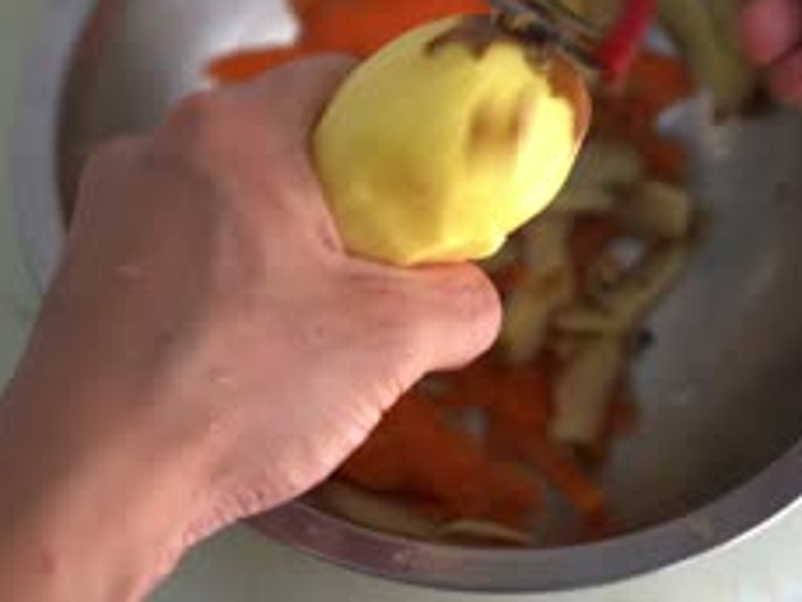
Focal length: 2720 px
How far back from the lens is the peeled potato at (450, 141) in inches? A rough figure will do. Return JSON. Answer: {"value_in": 25}
Could you estimate how far point (439, 239) is from the camera in inches? A rough figure will do. Return JSON. Answer: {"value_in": 25}
Compute the norm of the vector from the metal bowl rim at (302, 516) to point (439, 239). In inches, please. A rough figure will do. Return JSON. Answer: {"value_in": 4}
Which one's further back, point (607, 467) or point (309, 442)? Return JSON. Answer: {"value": "point (607, 467)"}
Quick one: depth of the metal bowl rim in inches? A rough figure will do. Return JSON. Answer: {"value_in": 27}
Estimate the true distance between the peeled potato at (450, 141) and point (607, 467). In inches, please. A rough figure will do. Return JSON. Answer: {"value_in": 7}
